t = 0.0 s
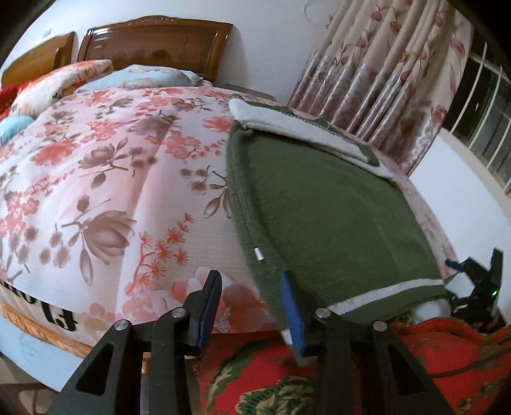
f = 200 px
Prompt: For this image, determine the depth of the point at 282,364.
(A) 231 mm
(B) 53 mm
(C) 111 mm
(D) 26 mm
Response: (C) 111 mm

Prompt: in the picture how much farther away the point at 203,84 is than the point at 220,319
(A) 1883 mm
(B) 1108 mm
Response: (B) 1108 mm

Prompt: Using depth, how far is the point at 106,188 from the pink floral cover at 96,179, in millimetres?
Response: 22 mm

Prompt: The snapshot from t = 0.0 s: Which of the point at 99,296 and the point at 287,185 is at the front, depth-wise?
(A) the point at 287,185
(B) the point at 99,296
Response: (B) the point at 99,296

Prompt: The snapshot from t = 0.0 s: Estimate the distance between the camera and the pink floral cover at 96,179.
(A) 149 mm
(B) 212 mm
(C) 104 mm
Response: (A) 149 mm

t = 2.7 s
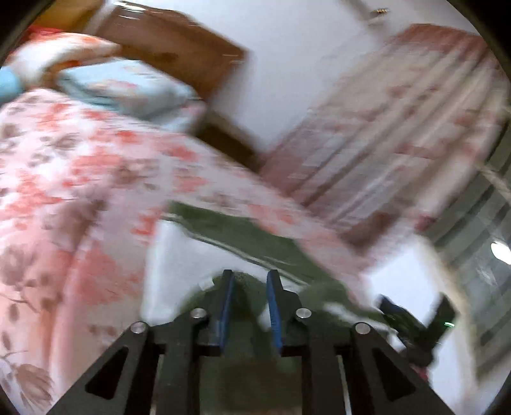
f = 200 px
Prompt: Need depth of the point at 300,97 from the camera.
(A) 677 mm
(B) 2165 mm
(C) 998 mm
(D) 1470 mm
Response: (D) 1470 mm

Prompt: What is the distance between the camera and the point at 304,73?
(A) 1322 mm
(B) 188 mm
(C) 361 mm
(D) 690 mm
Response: (A) 1322 mm

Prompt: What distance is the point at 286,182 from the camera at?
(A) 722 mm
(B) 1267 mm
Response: (B) 1267 mm

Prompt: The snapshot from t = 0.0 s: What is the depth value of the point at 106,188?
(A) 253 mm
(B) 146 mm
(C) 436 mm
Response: (B) 146 mm

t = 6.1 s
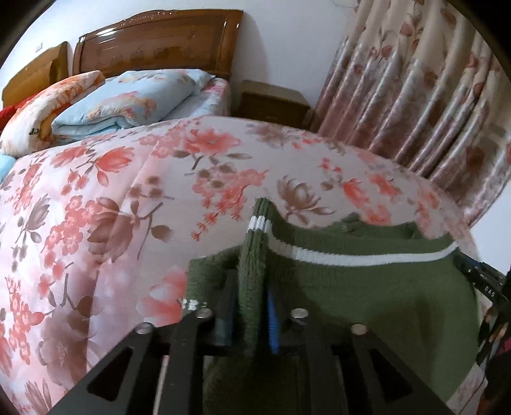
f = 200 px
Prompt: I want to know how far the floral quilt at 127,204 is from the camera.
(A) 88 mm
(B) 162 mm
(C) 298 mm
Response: (B) 162 mm

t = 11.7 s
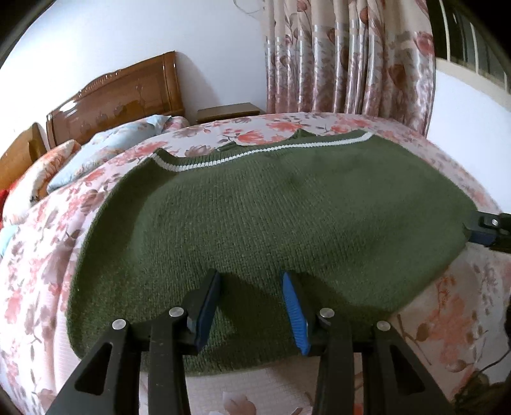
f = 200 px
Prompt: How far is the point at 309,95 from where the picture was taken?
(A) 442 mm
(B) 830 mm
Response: (B) 830 mm

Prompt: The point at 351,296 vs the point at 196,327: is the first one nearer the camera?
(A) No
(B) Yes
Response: (A) No

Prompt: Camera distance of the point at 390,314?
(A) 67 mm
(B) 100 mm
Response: (B) 100 mm

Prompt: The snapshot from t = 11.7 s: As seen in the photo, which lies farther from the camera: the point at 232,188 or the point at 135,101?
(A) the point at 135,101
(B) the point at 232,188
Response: (A) the point at 135,101

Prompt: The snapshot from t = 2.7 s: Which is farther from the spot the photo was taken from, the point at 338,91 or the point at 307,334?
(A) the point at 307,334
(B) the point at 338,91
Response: (B) the point at 338,91

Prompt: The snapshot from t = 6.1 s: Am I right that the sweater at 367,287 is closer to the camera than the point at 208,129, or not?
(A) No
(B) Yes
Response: (B) Yes

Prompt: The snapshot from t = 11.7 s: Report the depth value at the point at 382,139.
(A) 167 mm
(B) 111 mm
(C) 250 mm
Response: (C) 250 mm

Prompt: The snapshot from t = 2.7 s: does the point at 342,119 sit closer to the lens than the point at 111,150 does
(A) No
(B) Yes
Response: (A) No

